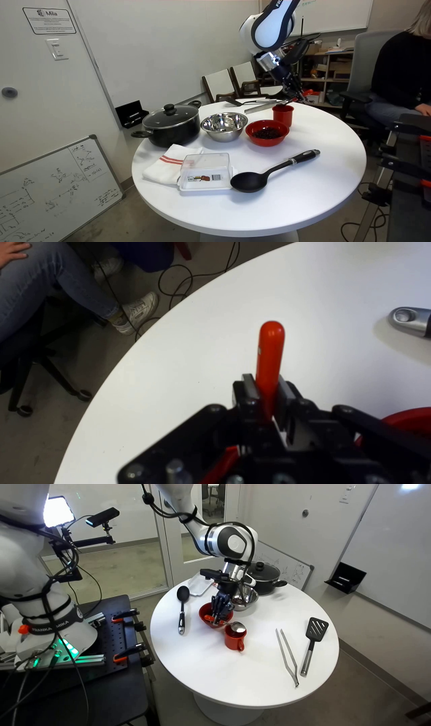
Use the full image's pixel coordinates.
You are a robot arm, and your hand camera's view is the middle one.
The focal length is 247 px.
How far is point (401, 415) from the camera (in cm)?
21.4
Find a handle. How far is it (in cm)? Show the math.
Position in the image: (271, 349)
Edge pixels: (256, 369), (279, 371)
Apparent span = sqrt((279 - 256)^2 + (371 - 369)^2) = 23 px
True span: about 1.3 cm
Distance from the camera = focal length * true span / apparent span = 247 * 1.3 / 23 = 14.0 cm
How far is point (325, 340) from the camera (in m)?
0.30
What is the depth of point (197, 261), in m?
1.30
